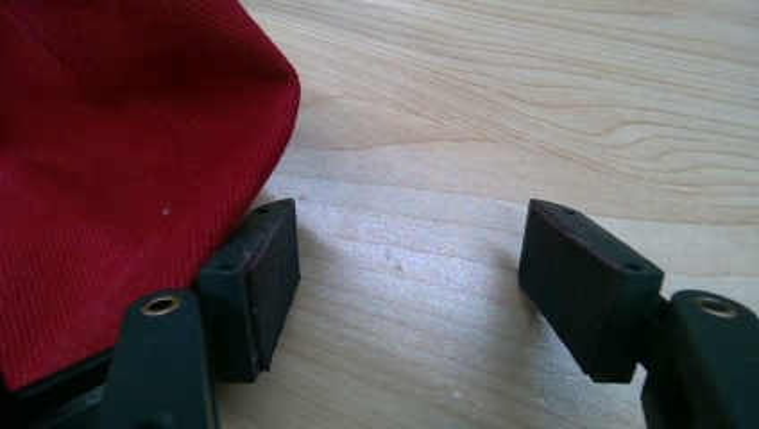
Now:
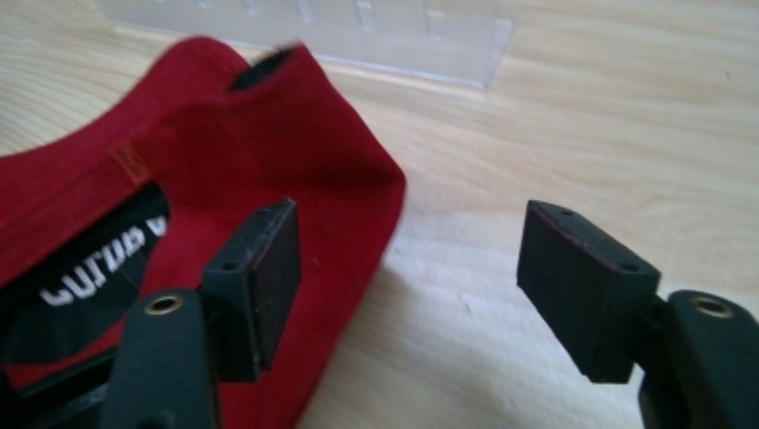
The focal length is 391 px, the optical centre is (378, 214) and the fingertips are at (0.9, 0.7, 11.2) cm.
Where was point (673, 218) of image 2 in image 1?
[639, 144]
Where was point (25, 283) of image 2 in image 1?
out of view
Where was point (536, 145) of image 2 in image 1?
[478, 63]
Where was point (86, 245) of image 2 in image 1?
out of view
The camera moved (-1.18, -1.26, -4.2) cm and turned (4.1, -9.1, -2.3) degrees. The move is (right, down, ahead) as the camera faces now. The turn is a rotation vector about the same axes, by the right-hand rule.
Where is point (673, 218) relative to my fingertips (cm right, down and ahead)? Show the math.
Same point in image 1: (639, 144)
Lens distortion: small
With the camera's turn undone = (639, 144) rotated by (-4.1, 9.1, 2.3) degrees = (739, 178)
Shift in x = 739 - 673 = 66 px
Pixels from centre = 739 - 378 = 361 px
Depth = (focal length * move right - pixels from centre * move ahead) / shift = (391 * (-1.18) - 361 * (-4.2)) / 66 = (-461.38 - (-1516.2)) / 66 = 1054.82 / 66 = 16.0 cm
Right of the camera ≈ 12.2 cm
Down from the camera ≈ 0.2 cm
From the fingertips = (right, down, depth) - fingertips = (12.2, 0.2, 16.0) - (0.9, 0.7, 11.2) = (11.3, -0.5, 4.8) cm
If I closed now, would that point be between the fingertips? no
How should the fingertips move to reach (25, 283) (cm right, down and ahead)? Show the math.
Same point in image 1: out of view, so can't triangulate
Estimated depth ≈ 16.8 cm
Right of the camera = (x - centre x) * depth / focal length = (25 - 378) * 16.8 / 391 = -15.2 cm
Down from the camera = (y - centre y) * depth / focal length = (283 - 214) * 16.8 / 391 = 3.0 cm
From the fingertips = (right, down, depth) - fingertips = (-15.2, 3.0, 16.8) - (0.9, 0.7, 11.2) = (-16.1, 2.3, 5.6) cm
If I closed now, would that point be between the fingertips? no
